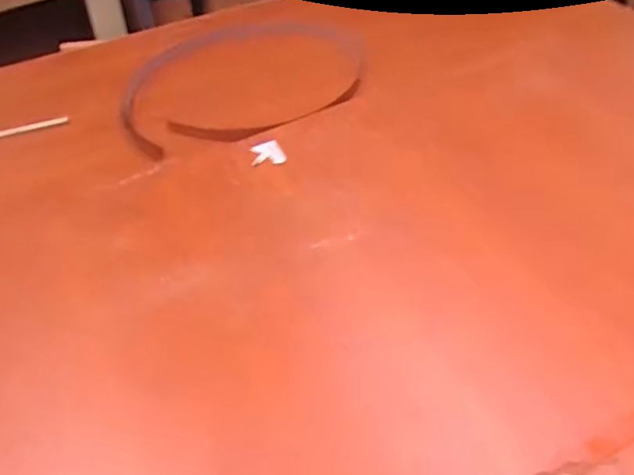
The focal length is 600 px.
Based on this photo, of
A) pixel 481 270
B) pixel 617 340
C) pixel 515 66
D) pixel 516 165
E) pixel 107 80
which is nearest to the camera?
pixel 617 340

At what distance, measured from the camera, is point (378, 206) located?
738 mm

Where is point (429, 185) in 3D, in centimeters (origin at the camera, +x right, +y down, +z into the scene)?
(14.0, -6.4, 74.1)

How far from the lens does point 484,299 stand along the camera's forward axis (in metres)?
0.659

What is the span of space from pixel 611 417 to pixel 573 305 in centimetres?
13.6

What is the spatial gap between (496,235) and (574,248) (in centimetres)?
8.9

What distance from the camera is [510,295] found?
2.154 ft

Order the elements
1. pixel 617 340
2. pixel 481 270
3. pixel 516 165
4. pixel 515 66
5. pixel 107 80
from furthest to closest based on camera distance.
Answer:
1. pixel 107 80
2. pixel 515 66
3. pixel 516 165
4. pixel 481 270
5. pixel 617 340

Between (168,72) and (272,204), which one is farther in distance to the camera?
(168,72)

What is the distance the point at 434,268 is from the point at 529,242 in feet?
0.385

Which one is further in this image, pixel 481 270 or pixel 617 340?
pixel 481 270

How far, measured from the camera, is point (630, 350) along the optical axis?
0.584 m

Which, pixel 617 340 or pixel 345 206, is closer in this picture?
pixel 617 340

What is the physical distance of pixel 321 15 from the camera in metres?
1.093

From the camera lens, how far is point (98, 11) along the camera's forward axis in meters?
1.856

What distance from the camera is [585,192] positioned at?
2.416ft

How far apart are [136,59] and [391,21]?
463mm

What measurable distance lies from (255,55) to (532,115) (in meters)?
0.509

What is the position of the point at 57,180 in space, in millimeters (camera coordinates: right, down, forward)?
(-359, -79, 826)

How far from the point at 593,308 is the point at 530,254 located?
0.298ft

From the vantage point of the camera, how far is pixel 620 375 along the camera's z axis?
566 mm

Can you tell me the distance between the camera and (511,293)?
65.8 centimetres

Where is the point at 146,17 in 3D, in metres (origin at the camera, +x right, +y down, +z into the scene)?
(-0.528, -0.681, 1.849)
